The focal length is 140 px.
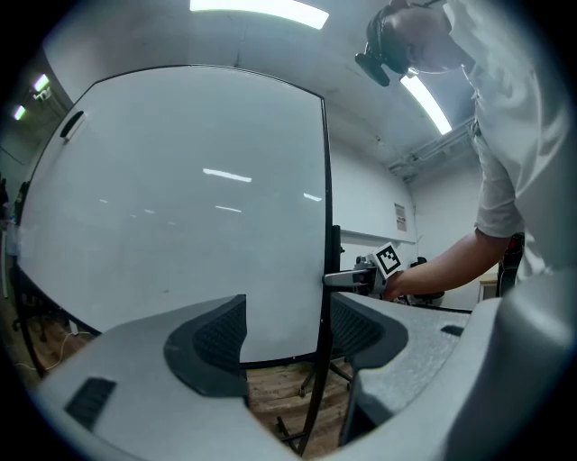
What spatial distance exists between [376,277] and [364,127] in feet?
8.926

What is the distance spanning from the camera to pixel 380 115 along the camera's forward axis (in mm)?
1676

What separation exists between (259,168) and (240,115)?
0.579 feet

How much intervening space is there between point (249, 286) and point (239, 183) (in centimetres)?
20.0

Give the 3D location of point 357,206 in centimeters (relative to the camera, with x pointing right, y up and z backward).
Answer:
(108.9, 37.6, -208.2)

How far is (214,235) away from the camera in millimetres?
223

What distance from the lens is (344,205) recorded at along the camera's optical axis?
1.995m

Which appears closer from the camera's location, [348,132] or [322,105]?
[322,105]

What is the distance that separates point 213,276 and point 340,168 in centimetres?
240.0

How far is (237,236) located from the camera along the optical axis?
0.786 feet

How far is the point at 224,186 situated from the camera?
243 millimetres

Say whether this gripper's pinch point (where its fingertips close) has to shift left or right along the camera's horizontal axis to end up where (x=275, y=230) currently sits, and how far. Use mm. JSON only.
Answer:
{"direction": "left", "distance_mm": 38}

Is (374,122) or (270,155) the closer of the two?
(270,155)

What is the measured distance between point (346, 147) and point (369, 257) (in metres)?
2.731

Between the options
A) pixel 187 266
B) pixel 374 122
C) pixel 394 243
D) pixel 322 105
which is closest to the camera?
pixel 187 266

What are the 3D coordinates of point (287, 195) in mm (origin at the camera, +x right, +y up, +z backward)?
(-8, 74, -292)

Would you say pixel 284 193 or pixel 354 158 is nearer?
pixel 284 193

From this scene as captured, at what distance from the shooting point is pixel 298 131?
1.129ft

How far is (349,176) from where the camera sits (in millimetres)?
2147

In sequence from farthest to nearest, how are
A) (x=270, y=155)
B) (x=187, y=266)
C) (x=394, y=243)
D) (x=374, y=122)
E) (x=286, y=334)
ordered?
(x=394, y=243), (x=374, y=122), (x=270, y=155), (x=286, y=334), (x=187, y=266)

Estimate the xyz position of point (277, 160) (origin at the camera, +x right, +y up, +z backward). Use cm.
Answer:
(-3.1, 16.1, -29.8)

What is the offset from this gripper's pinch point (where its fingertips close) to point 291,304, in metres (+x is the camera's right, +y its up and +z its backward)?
(-0.006, -0.101, -0.149)

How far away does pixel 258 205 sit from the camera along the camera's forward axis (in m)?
0.264

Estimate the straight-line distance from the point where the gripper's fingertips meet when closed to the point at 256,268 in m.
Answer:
0.153

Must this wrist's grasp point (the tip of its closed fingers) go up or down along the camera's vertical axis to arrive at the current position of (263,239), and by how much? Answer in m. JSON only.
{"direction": "up", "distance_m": 0.035}

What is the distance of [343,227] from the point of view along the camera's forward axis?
75.62 inches

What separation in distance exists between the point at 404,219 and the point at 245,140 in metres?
3.495
